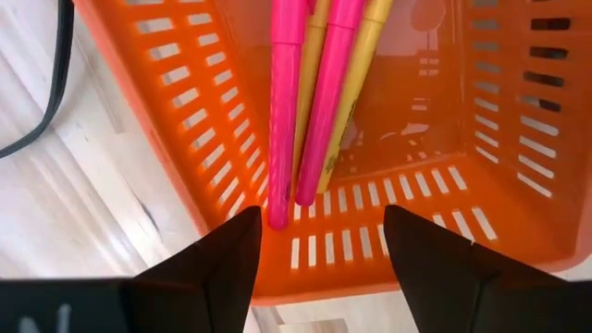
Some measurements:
Query: Which has the larger distance to the camera, the orange bin at pixel (213, 139) or the spot at pixel (458, 300)? Format: JSON
Result: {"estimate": "orange bin at pixel (213, 139)"}
Query: does the spot at pixel (146, 236) sit closer to the lens than the tray at pixel (185, 129) does
Format: JSON
Result: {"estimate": false}
Query: does the camera sit more than 9 centimeters from the spot at pixel (316, 319)
Format: JSON
Result: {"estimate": true}
Query: Tell me the distance between the camera and the spot at pixel (83, 319). Answer in centimetres. Format: JSON
Result: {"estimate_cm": 3.6}
Query: Estimate depth: the spot at pixel (467, 85). Answer in centimetres. Format: JSON
Result: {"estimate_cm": 11.9}
